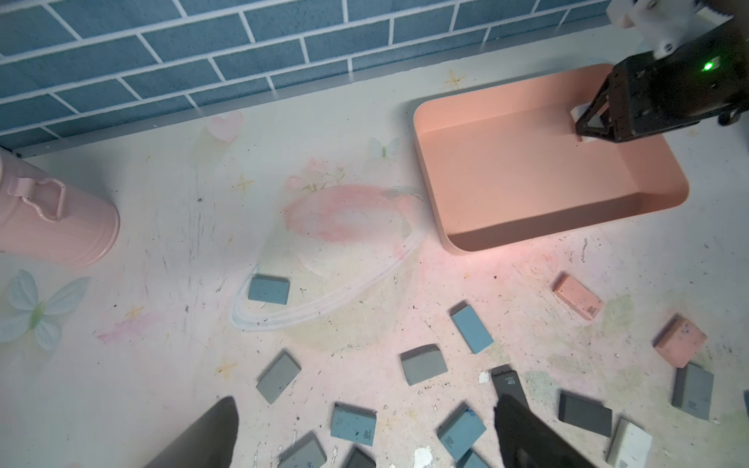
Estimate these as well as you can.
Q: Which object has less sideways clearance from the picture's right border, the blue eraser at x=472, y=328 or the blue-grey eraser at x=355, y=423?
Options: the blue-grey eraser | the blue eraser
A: the blue eraser
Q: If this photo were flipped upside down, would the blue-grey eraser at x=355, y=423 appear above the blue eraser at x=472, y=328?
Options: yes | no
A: yes
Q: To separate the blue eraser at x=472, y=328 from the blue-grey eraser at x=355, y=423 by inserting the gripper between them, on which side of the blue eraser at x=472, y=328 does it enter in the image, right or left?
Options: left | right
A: left
